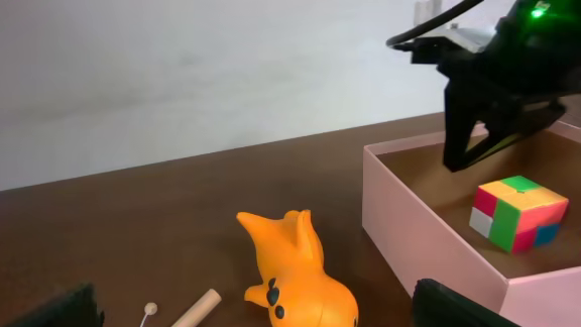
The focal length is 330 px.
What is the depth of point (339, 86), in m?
0.598
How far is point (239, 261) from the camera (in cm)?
35.7
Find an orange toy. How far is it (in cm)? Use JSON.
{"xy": [309, 301], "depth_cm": 22.3}
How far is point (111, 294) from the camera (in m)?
0.343
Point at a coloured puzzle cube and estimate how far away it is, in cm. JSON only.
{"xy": [518, 208], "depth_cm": 28.6}
